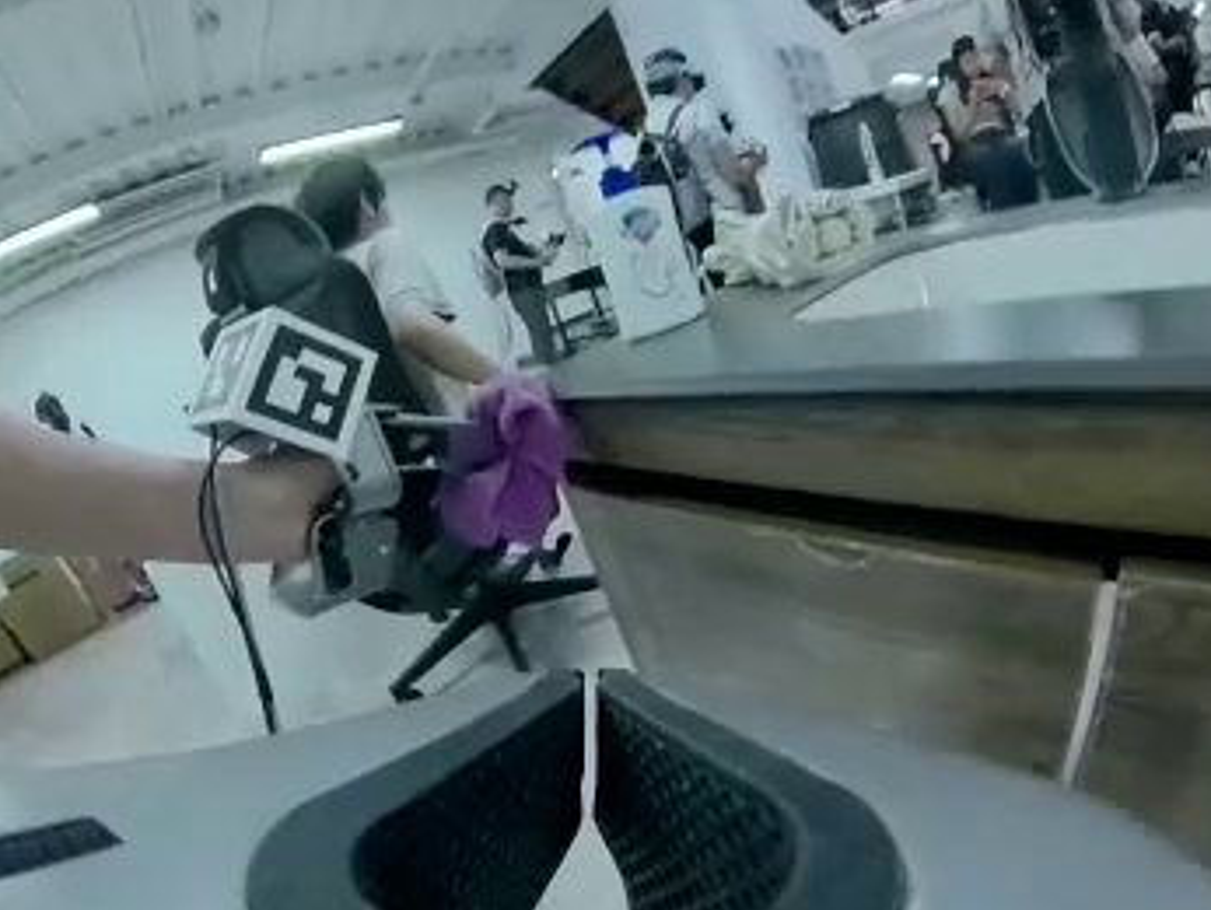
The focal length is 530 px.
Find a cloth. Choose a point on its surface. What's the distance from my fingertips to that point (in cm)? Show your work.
Where the fingertips would meet: at (554, 663), depth ≈ 10.7 cm
Cloth: at (505, 456), depth ≈ 38.1 cm
Ahead = object depth − fingertip depth = 38.1 − 10.7 = 27.4 cm
Right of the fingertips ≈ -5.3 cm
Down from the fingertips ≈ -2.2 cm
Total distance = √(ahead² + right² + down²) = √(27.4² + (-5.3)² + (-2.2)²) = 28.0 cm
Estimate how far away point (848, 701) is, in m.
0.298
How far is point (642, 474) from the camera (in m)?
0.379
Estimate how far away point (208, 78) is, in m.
2.532
